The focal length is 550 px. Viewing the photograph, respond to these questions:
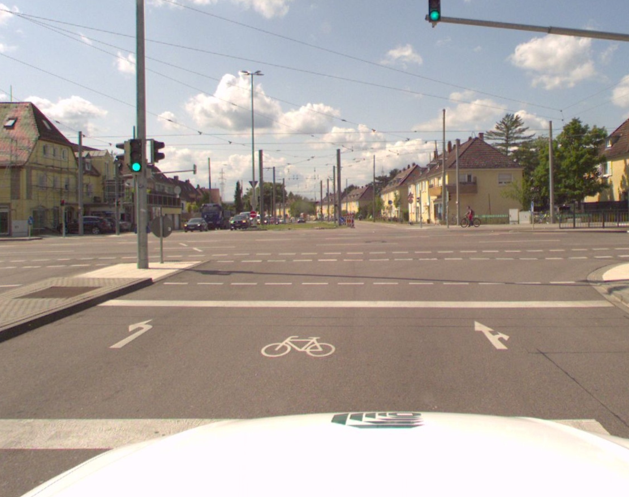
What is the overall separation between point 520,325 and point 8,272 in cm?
1308

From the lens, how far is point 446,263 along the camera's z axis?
45.8 feet

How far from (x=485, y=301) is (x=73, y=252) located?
16.6 metres

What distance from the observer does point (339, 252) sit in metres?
17.3

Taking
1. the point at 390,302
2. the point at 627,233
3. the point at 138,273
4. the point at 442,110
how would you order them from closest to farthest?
the point at 390,302, the point at 138,273, the point at 627,233, the point at 442,110

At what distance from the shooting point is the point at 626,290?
8914mm

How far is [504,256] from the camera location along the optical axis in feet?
50.4

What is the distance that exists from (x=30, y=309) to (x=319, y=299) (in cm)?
418

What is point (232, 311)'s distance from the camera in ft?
27.5

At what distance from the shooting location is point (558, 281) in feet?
35.1

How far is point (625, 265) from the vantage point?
12.4 metres

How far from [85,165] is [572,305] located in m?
62.0

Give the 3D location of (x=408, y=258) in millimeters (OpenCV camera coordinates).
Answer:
(2701, 265, 15183)

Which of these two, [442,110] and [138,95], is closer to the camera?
[138,95]

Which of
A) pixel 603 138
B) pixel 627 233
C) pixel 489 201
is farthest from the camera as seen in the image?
pixel 489 201

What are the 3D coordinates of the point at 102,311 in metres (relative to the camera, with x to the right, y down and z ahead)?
(-3.06, 0.88, 8.54)

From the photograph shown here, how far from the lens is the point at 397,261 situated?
1461cm

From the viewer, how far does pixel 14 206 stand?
50948 mm

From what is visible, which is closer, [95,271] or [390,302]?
[390,302]

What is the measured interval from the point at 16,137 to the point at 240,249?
1696 inches

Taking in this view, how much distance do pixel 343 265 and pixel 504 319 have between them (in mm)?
6772

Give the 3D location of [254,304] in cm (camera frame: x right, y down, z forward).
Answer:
(-88, 85, 882)

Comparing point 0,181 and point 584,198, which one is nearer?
point 584,198
